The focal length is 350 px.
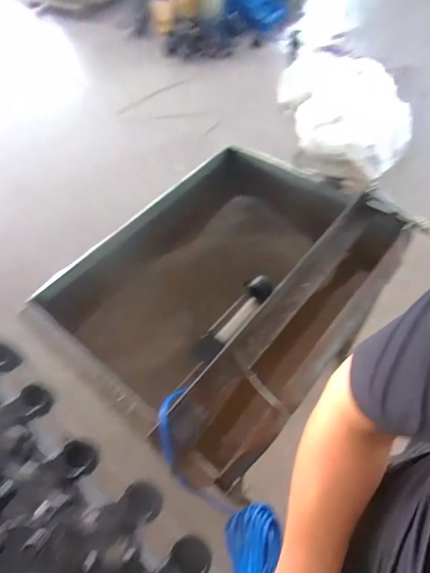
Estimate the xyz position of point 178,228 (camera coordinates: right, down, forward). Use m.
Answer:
(-0.110, -0.178, 1.093)

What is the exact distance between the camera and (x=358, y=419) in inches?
12.67

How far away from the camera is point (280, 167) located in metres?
0.98

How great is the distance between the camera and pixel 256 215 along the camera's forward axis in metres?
0.96

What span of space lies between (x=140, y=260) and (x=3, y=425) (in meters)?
0.60

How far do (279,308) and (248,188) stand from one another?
20.51 inches

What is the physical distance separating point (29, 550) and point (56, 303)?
565mm

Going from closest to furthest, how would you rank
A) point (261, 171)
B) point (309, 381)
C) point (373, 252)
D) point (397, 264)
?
point (309, 381), point (397, 264), point (373, 252), point (261, 171)

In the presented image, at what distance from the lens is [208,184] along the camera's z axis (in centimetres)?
106.3

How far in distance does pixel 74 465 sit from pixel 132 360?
297mm

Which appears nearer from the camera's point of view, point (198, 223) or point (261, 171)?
point (261, 171)

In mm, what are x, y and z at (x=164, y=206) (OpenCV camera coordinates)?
(-144, -227, 1021)

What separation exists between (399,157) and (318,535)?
7.211 feet

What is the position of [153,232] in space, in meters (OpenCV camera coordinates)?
(-0.180, -0.158, 1.040)

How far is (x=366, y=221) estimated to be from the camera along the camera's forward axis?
837 millimetres

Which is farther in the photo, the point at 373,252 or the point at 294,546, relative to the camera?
the point at 373,252

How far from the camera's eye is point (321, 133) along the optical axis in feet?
6.94

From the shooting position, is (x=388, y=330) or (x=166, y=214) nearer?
(x=388, y=330)

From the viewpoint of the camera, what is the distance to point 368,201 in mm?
819

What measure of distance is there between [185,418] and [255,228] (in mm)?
568

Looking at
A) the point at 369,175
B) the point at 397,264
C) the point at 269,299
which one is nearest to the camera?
the point at 269,299

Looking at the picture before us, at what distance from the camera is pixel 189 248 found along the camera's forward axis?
1095mm

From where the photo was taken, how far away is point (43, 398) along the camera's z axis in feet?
2.02
